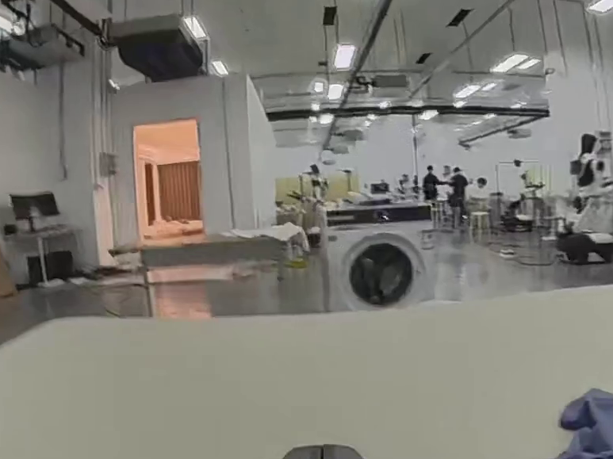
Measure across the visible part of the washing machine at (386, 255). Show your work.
Physical size ≈ 61.0 cm
Opposite edges: (325, 259), (434, 252)
Size in pixels = √((434 − 325)² + (259 − 252)²) = 109 px
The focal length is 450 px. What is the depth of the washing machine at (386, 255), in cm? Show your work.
Depth = focal length × physical size / size in pixels = 450 × 61.0 / 109 = 251.8 cm
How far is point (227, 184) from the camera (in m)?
7.240
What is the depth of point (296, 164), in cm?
860.8
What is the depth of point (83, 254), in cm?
639.1
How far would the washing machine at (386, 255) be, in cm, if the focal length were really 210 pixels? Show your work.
Depth = focal length × physical size / size in pixels = 210 × 61.0 / 109 = 117.5 cm
